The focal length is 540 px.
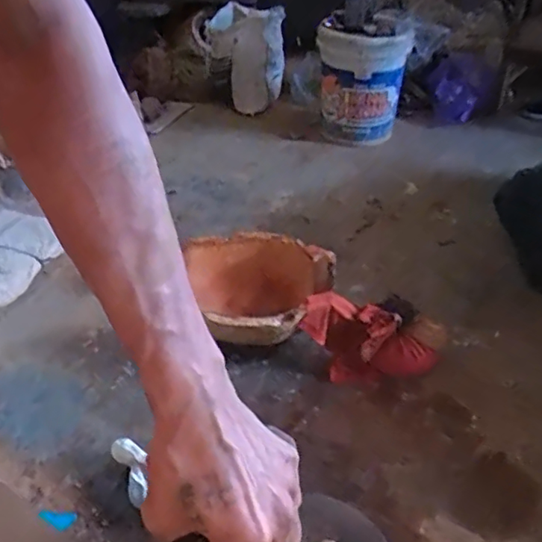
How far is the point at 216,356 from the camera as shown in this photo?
1.135ft

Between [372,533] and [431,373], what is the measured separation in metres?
0.39

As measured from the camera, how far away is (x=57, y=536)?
345mm

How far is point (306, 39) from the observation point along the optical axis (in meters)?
2.14

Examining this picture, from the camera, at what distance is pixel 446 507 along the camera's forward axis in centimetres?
87.0

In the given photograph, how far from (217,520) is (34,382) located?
0.87 meters

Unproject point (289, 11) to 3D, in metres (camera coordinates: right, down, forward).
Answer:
(0.080, -1.136, 2.381)

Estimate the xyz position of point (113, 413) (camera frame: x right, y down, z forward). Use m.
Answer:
(-0.287, 0.258, 0.988)

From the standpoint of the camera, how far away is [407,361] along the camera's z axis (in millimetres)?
1068

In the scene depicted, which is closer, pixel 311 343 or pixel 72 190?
pixel 72 190

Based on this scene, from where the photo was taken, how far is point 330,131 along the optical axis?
182.0cm

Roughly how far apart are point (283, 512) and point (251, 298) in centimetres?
92.2

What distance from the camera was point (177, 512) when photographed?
1.024 ft

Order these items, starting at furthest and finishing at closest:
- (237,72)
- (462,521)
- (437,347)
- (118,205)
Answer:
1. (237,72)
2. (437,347)
3. (462,521)
4. (118,205)

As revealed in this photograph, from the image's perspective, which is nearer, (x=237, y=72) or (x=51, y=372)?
(x=51, y=372)

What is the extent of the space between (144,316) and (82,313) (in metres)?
0.94

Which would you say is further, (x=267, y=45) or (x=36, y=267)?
(x=267, y=45)

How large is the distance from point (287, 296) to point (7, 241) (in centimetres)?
70.6

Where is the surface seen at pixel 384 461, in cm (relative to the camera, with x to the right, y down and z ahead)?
(19.5, 33.0, 94.0)

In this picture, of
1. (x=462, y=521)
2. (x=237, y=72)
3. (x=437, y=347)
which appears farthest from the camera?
(x=237, y=72)

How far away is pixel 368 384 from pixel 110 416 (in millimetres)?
481

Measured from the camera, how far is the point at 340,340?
106.3cm

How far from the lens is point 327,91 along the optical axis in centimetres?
187.8
